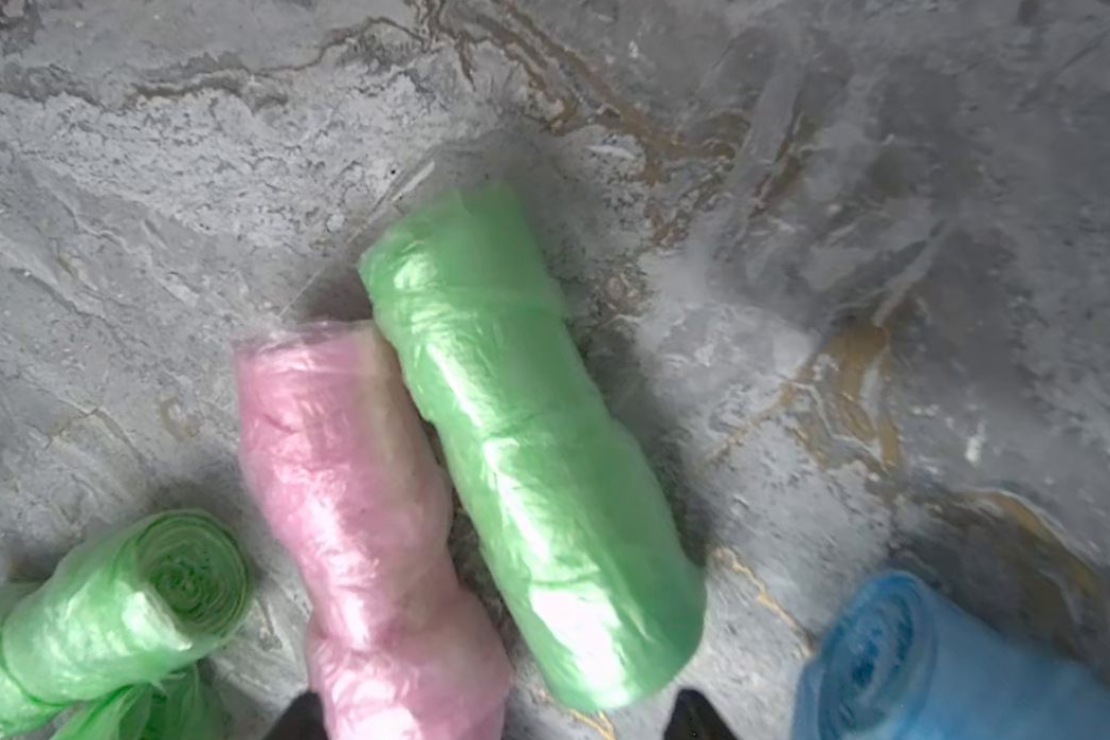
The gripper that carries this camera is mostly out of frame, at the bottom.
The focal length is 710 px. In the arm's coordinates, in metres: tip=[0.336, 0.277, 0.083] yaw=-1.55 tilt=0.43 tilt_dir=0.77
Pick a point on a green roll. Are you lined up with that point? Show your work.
Green roll: at (532, 445)
Spot straight below the gripper: (576, 578)
Error right in the picture: about -0.011 m
Error up in the picture: about 0.023 m
Picture right, in the arm's axes = (cos(yaw), sin(yaw)) = (cos(-1.55), sin(-1.55)) = (0.021, -1.000)
Picture up, in the arm's axes = (-sin(yaw), cos(yaw)) = (1.000, 0.021)
Move = error right * picture right + error up * picture up = -0.011 * (0.021, -1.000) + 0.023 * (1.000, 0.021) = (0.023, 0.011) m
Target = tip + move = (0.336, 0.277) + (0.023, 0.011) = (0.359, 0.288) m
Distance to move = sqrt(0.023^2 + 0.011^2) = 0.025 m
Lined up (within 0.02 m)? 0.025 >= 0.02, so no
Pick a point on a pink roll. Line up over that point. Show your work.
Pink roll: at (376, 567)
Spot straight below the gripper: (576, 578)
Error right in the picture: about -0.046 m
Error up in the picture: about -0.007 m
Picture right, in the arm's axes = (cos(yaw), sin(yaw)) = (cos(-1.55), sin(-1.55)) = (0.021, -1.000)
Picture up, in the arm's axes = (-sin(yaw), cos(yaw)) = (1.000, 0.021)
Move = error right * picture right + error up * picture up = -0.046 * (0.021, -1.000) + (-0.007) * (1.000, 0.021) = (-0.008, 0.046) m
Target = tip + move = (0.336, 0.277) + (-0.008, 0.046) = (0.328, 0.323) m
Distance to move = sqrt((-0.008)^2 + 0.046^2) = 0.047 m
Lined up before moving (within 0.02 m)? 0.047 >= 0.02, so no
